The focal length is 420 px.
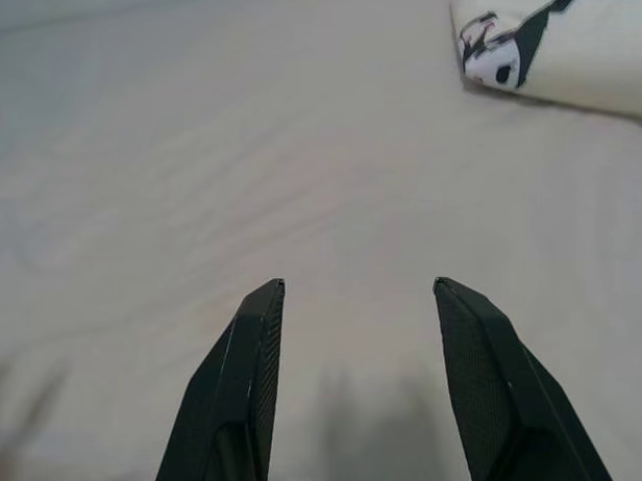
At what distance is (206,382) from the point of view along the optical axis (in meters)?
0.073

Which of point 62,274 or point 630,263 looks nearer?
point 630,263

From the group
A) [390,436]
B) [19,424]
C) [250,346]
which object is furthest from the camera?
[19,424]

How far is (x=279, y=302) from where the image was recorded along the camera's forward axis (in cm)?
10.3

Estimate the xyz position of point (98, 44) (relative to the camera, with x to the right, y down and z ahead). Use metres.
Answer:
(-0.449, -0.396, 0.846)

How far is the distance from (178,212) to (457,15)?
39.6 cm

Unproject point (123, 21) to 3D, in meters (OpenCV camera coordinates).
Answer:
(-0.417, -0.464, 0.886)

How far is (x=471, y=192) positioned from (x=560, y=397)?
0.930 feet

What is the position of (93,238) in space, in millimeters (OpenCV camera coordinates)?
(-237, -2, 438)

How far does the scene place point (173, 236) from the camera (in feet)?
1.328

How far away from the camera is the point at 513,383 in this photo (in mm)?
72

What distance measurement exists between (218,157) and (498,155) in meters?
0.293

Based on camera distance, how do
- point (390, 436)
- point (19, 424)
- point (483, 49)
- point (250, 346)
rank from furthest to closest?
point (483, 49), point (19, 424), point (390, 436), point (250, 346)

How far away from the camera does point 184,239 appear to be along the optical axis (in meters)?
0.398

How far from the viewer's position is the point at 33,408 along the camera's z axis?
0.312 meters

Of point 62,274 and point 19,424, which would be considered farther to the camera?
point 62,274

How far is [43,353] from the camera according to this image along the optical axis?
348 mm

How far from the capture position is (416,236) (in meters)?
0.316

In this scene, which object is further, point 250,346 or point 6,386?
point 6,386

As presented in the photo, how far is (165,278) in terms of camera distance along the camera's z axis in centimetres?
36.7

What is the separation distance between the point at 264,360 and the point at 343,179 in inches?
12.80

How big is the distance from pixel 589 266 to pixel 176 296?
0.300m

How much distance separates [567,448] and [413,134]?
1.236 ft
